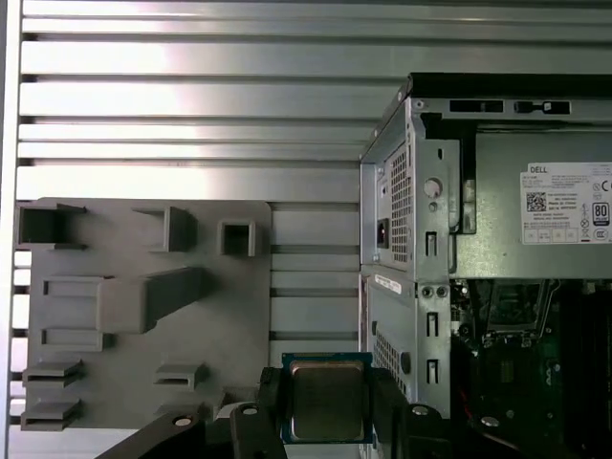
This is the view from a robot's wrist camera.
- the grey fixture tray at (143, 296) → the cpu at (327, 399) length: 11.5cm.
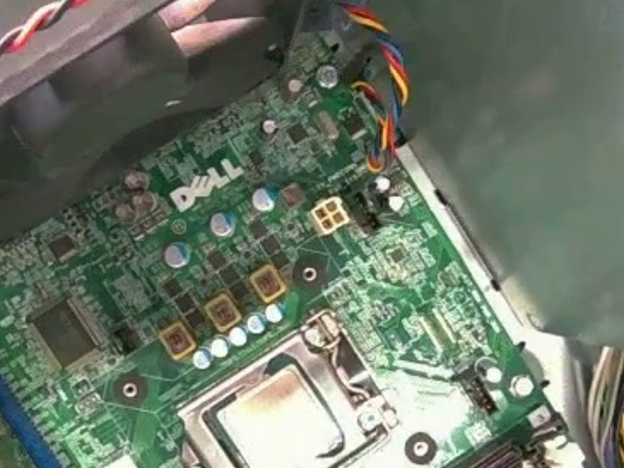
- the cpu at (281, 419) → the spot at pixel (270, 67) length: 12.1cm.
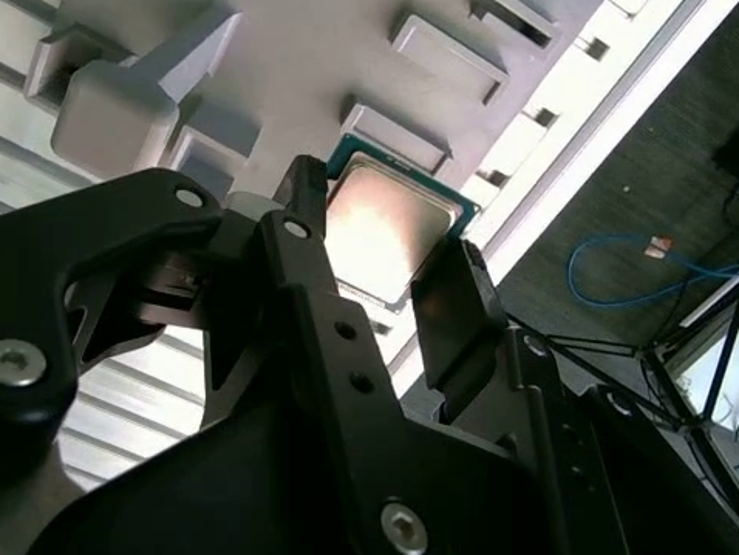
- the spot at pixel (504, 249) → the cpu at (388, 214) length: 22.9cm.
